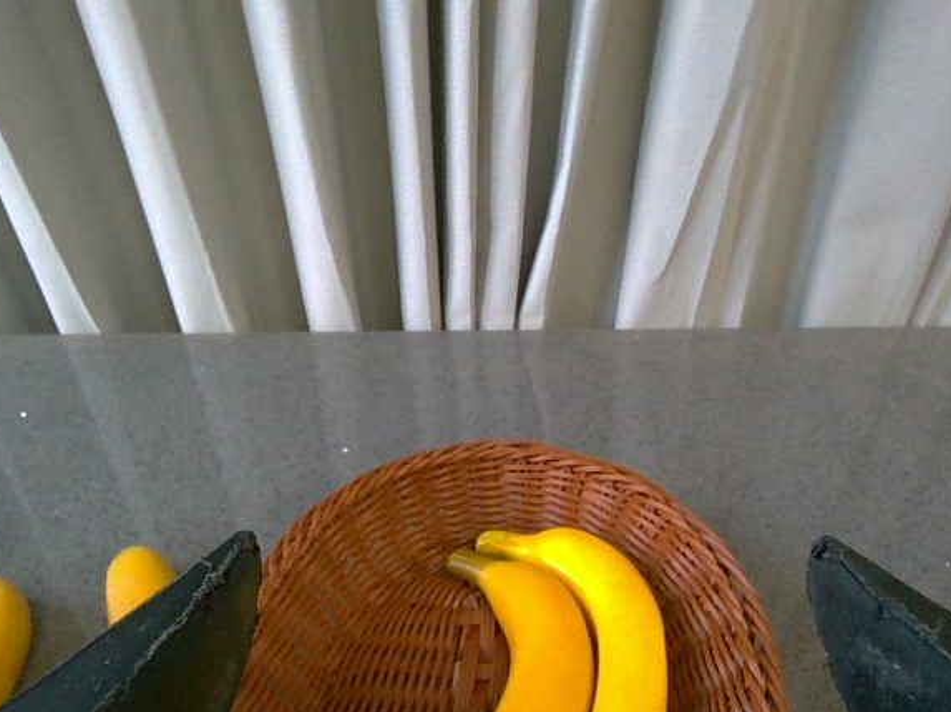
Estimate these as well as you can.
[request] Could you work out how far sideways the hand must move to line up with the wicker basket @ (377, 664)?
(A) left by 6.0 centimetres (B) right by 6.0 centimetres
[reply] A
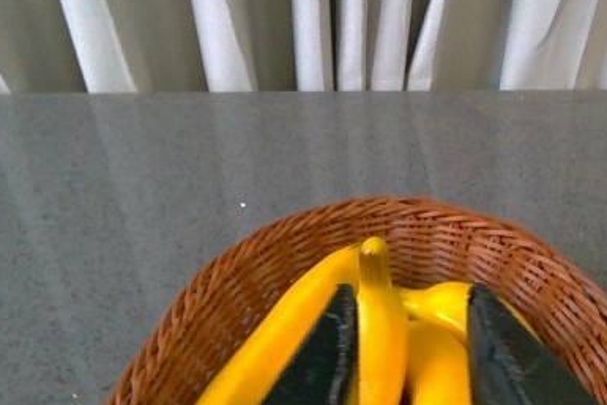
[request] Could you work out how far sideways the hand must move to line up with the wicker basket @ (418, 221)?
(A) right by 2.7 centimetres (B) left by 2.7 centimetres
[reply] A
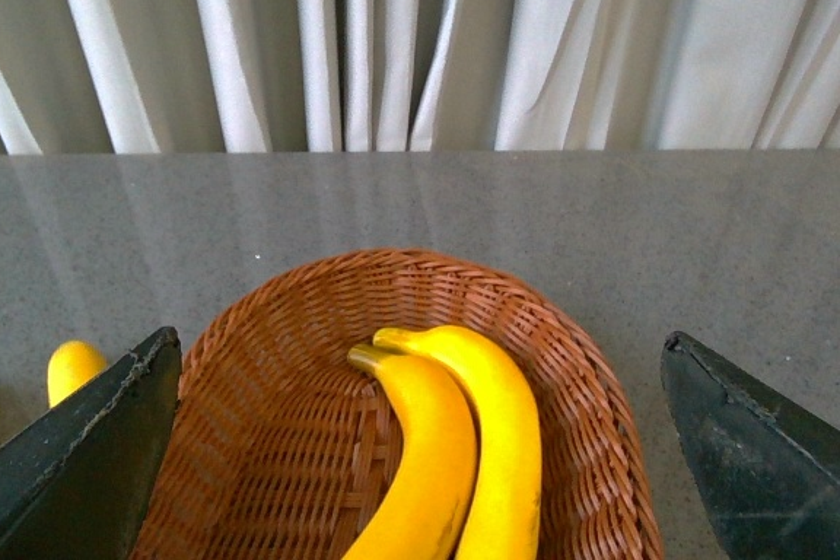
[request] Could you work out how far sideways the hand must move to line up with the wicker basket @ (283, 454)?
(A) left by 6.0 centimetres (B) right by 6.0 centimetres
[reply] A
